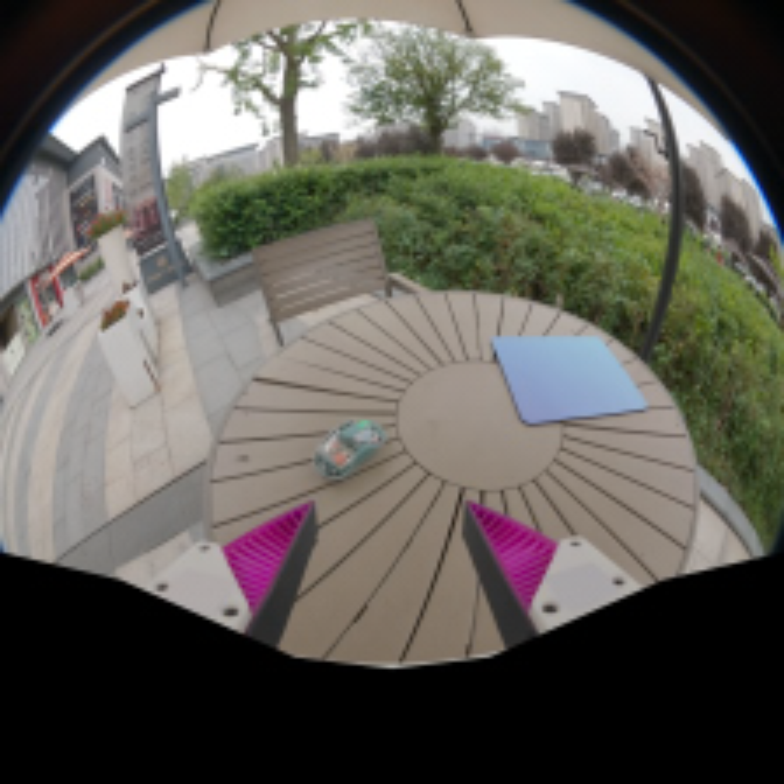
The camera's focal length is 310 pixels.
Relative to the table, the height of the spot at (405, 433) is 0.0 centimeters.
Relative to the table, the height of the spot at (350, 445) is 2.6 centimeters.
